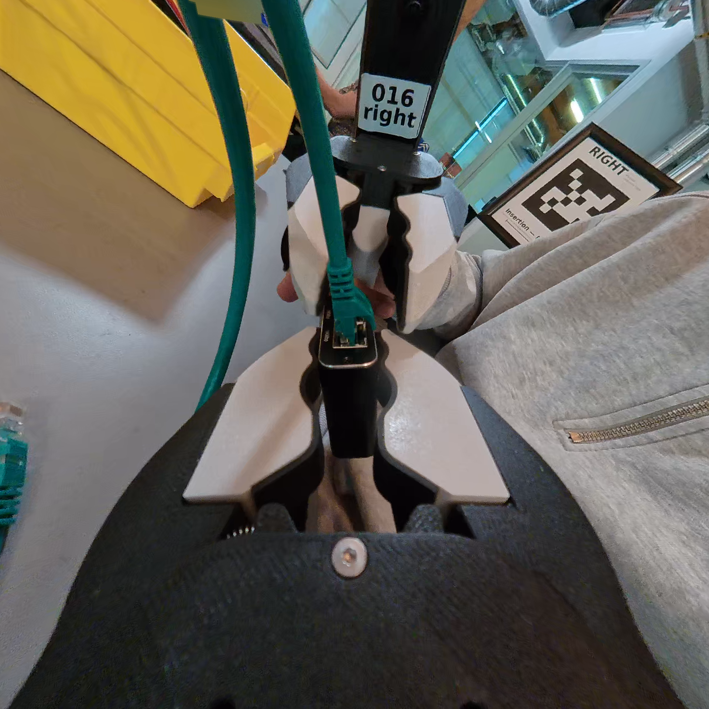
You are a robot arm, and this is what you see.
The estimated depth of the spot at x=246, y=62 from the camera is 0.34 m.
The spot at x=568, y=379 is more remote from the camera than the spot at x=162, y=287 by 0.05 m.
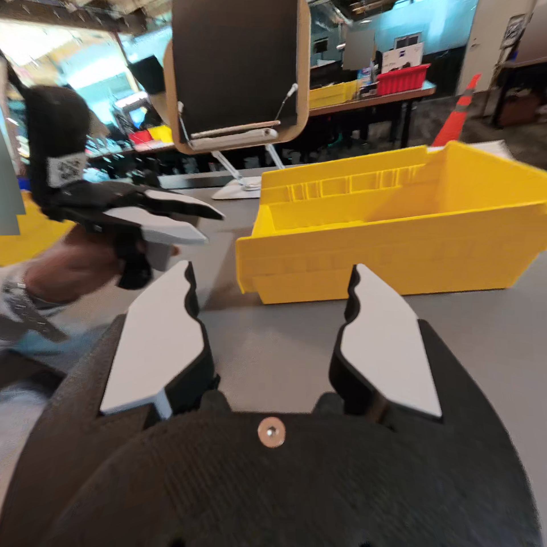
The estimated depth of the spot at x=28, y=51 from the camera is 4.53 m.
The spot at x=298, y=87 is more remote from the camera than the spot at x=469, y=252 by 0.22 m.
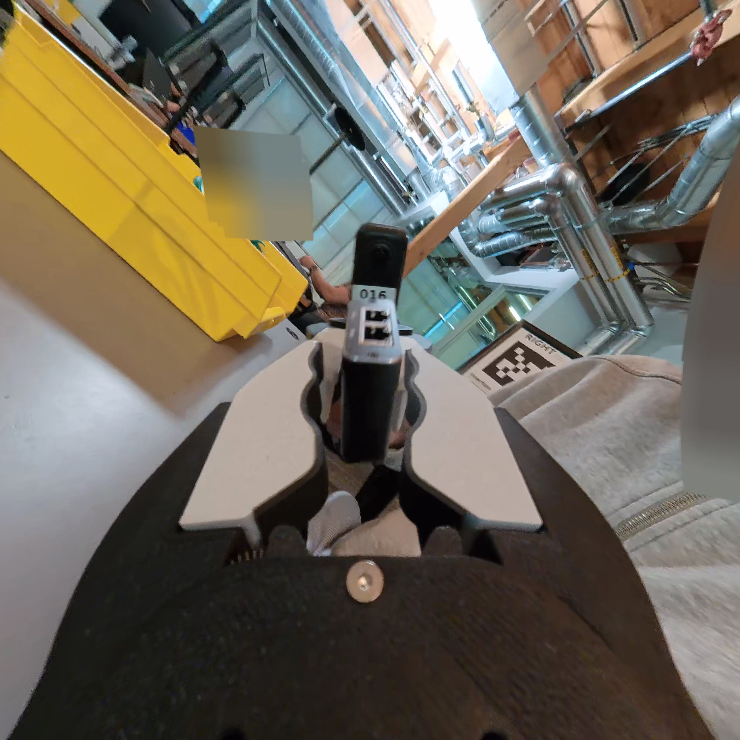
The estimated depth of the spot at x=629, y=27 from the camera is 2.05 m.
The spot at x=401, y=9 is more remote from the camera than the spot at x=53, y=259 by 3.17 m.
